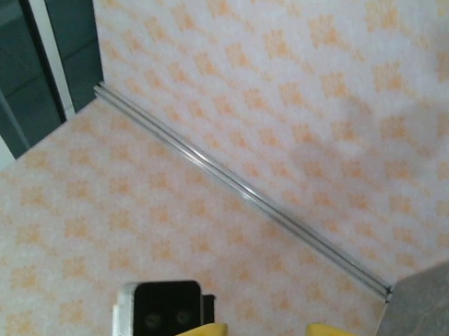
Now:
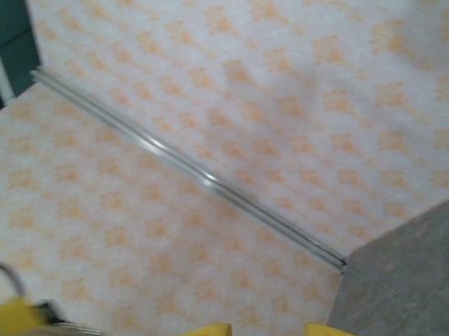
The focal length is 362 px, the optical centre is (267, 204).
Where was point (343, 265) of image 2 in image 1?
[388, 293]
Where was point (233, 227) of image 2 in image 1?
[276, 247]
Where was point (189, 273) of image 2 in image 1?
[230, 291]
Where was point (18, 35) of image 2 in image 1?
[80, 48]
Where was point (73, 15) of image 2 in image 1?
[136, 36]
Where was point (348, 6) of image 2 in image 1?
[414, 34]
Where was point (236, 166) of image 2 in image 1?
[283, 186]
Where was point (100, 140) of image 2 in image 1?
[152, 154]
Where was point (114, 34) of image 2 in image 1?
[174, 55]
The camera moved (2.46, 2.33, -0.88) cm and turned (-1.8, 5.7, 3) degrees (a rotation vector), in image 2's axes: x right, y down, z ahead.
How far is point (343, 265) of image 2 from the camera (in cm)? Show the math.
In image 1: (388, 293)
Lens distortion: small
With the camera's turn undone = (388, 293) rotated by (1.8, -5.7, -3) degrees = (352, 273)
Parallax in x = 352 - 343 = 9 px, too small to triangulate
Depth: about 100.2 cm
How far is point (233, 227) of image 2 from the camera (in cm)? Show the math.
In image 1: (276, 247)
Lens distortion: small
With the camera's turn undone = (276, 247) rotated by (1.8, -5.7, -3) degrees = (242, 236)
Parallax in x = 242 - 233 = 9 px, too small to triangulate
Depth: about 95.6 cm
